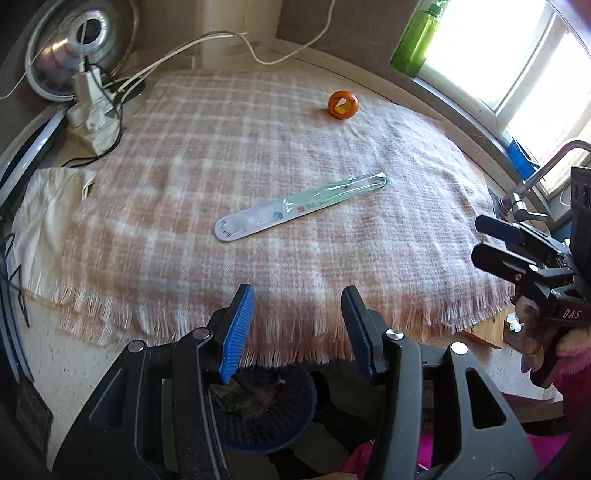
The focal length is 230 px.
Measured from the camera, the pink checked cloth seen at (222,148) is 256 mm away.
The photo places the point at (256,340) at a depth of 178 mm.
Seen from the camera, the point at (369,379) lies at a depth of 63 mm.
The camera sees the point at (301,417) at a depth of 357 mm.
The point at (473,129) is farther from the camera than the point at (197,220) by 224 mm.
